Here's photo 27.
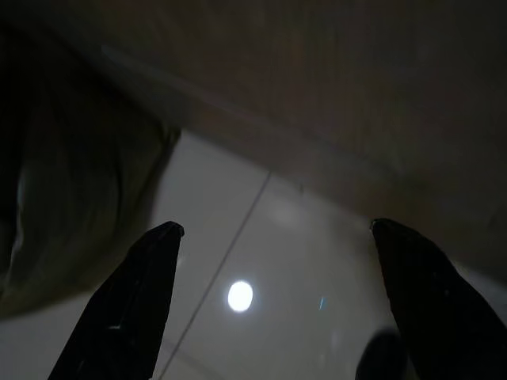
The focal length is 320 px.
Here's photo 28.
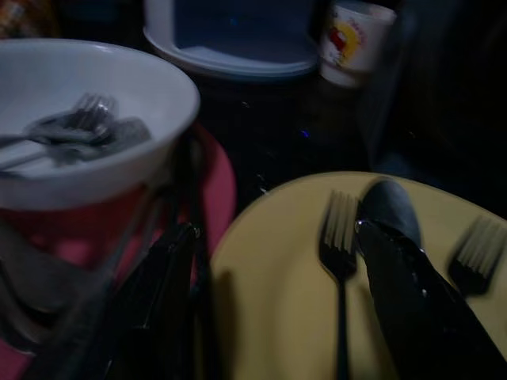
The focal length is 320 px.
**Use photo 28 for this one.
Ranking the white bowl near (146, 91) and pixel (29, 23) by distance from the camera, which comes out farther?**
pixel (29, 23)

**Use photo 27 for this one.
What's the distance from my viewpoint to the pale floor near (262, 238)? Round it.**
66 cm

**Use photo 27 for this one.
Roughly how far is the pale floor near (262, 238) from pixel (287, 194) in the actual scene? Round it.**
10 cm

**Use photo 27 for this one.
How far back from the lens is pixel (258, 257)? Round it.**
65 cm

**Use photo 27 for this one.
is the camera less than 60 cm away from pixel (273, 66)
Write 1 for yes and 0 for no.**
1

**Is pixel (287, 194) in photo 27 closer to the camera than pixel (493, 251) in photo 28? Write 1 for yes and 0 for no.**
0

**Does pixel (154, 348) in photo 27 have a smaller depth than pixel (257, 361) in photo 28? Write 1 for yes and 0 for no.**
1

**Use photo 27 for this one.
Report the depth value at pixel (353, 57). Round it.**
22 cm

